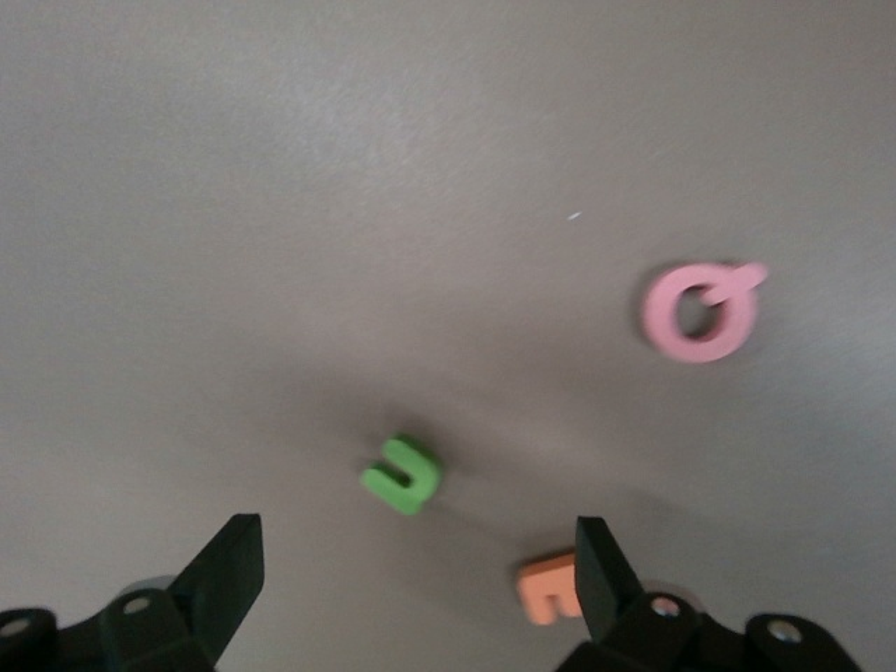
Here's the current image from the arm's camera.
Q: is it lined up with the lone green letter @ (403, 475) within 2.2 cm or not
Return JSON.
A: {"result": true}
